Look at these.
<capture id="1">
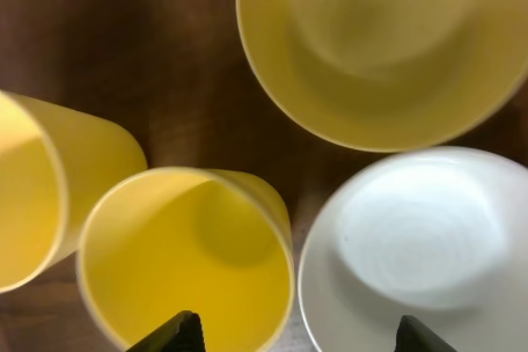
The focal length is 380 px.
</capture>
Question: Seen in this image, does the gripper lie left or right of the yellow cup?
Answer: right

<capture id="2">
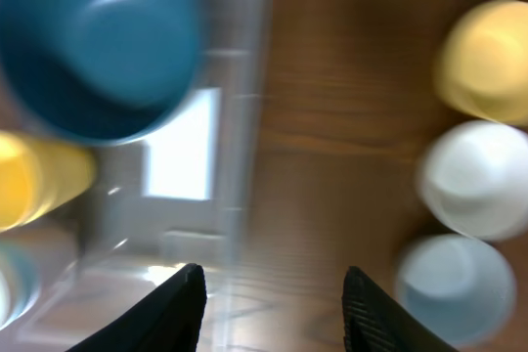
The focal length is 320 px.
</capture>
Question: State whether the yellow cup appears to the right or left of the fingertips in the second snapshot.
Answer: left

